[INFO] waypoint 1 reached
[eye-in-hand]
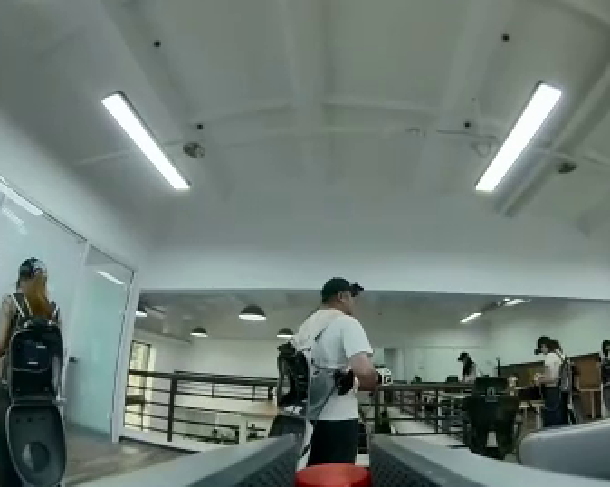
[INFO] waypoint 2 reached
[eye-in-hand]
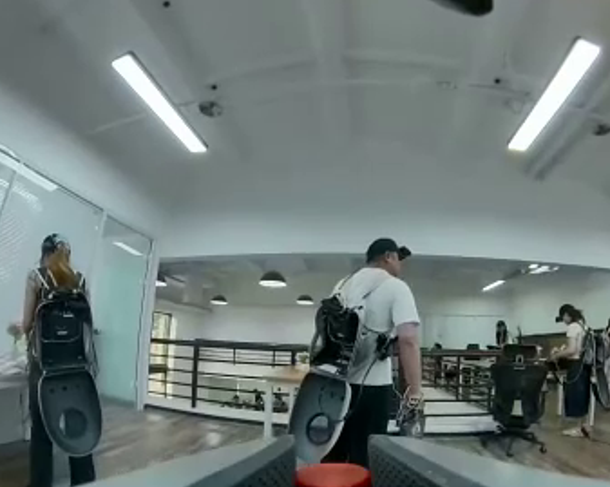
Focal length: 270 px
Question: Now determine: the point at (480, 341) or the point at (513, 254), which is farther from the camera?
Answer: The point at (480, 341)

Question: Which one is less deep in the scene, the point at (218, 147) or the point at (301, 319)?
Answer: The point at (218, 147)

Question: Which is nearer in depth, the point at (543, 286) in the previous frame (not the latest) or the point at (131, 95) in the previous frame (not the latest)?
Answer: The point at (131, 95) in the previous frame (not the latest)

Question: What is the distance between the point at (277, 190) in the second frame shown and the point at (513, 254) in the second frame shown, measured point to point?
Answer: About 10.4 feet

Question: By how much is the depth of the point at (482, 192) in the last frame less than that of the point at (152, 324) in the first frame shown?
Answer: 5.3 feet

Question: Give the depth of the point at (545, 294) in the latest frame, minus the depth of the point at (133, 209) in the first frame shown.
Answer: 2.0 feet

